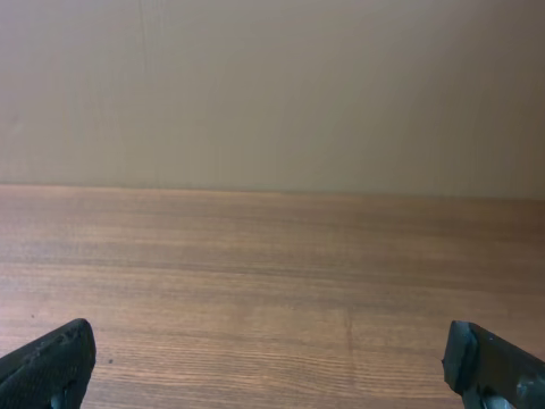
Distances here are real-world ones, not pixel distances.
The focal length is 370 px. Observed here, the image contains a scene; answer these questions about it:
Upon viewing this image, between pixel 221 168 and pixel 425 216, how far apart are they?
336mm

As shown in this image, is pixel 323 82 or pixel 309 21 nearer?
pixel 309 21

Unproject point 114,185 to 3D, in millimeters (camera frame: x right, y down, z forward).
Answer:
(-280, -33, 652)

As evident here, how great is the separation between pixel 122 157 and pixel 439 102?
524 mm

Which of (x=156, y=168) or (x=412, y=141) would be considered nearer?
(x=412, y=141)

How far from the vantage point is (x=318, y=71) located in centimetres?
55.2

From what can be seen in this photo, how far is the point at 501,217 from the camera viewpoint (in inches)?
21.97

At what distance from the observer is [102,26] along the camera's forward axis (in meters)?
0.54

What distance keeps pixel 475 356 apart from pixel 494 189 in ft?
2.07

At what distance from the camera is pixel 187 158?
623 mm

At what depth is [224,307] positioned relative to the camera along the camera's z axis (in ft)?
1.23

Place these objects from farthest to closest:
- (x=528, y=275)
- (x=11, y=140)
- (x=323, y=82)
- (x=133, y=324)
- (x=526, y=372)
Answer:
(x=11, y=140), (x=323, y=82), (x=528, y=275), (x=133, y=324), (x=526, y=372)

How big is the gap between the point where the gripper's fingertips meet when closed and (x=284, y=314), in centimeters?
28.3

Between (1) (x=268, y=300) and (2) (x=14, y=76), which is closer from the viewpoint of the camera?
(1) (x=268, y=300)

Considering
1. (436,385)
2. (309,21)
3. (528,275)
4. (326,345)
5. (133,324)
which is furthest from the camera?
(309,21)

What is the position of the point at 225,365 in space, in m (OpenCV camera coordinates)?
(-0.040, 0.136, 0.311)

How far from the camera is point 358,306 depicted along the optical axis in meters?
0.38

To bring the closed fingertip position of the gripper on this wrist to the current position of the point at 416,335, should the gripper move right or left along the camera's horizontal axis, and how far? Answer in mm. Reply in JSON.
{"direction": "right", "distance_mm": 134}

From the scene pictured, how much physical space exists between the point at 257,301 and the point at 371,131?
1.136ft

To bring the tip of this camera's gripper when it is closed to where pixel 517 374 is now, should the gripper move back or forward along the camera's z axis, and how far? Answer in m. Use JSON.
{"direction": "back", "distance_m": 0.026}

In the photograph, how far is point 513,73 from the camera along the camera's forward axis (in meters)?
0.54

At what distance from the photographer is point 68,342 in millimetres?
82

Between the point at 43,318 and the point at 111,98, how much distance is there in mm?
363

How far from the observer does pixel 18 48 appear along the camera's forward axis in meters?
0.56

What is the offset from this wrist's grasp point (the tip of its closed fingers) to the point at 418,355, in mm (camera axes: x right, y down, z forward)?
(128, 98, 227)

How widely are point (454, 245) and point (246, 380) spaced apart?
1.090 feet

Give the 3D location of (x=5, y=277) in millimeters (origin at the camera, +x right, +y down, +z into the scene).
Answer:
(-303, 83, 417)
